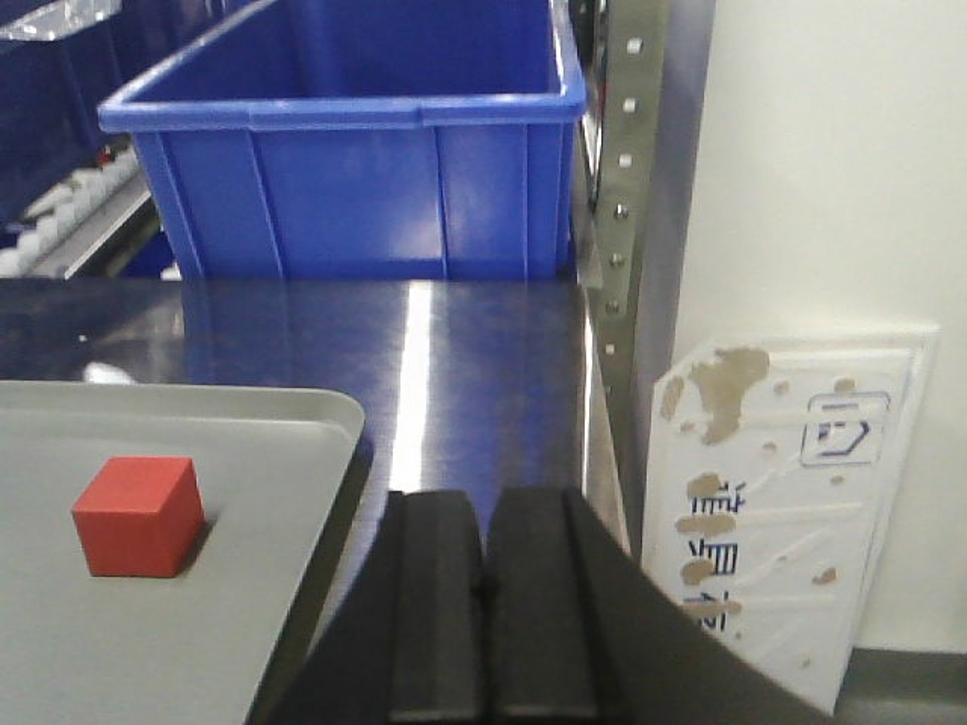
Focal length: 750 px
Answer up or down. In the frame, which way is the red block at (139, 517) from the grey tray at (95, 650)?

up

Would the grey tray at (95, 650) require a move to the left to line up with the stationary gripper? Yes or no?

No

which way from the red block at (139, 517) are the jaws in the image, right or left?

right

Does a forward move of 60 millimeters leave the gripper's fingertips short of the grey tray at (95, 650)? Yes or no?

Yes

